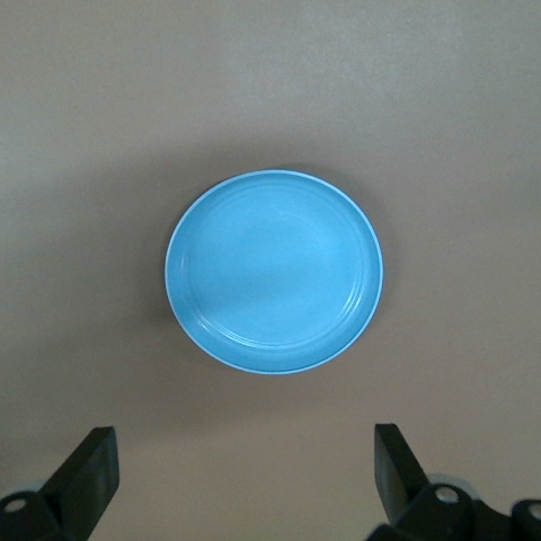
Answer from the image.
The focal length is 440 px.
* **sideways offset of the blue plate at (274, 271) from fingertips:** Right 1 cm
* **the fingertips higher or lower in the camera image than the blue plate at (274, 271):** Lower
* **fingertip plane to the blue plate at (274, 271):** 25 cm
